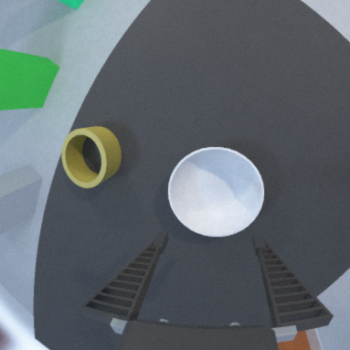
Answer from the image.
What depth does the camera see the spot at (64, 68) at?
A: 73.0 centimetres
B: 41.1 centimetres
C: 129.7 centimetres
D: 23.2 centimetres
C
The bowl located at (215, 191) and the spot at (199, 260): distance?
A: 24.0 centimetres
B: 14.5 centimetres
B
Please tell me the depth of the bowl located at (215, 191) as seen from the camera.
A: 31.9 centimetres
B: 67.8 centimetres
A
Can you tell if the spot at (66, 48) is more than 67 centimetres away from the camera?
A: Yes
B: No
A
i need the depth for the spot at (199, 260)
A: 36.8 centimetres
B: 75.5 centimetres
A
